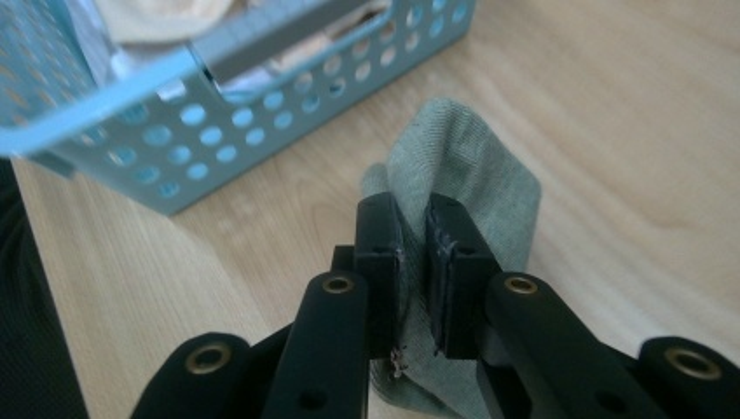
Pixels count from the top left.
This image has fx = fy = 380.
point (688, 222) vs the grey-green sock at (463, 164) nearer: the grey-green sock at (463, 164)
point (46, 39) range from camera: 19.2 centimetres
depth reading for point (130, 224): 18.7 centimetres
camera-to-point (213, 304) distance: 17.0 centimetres
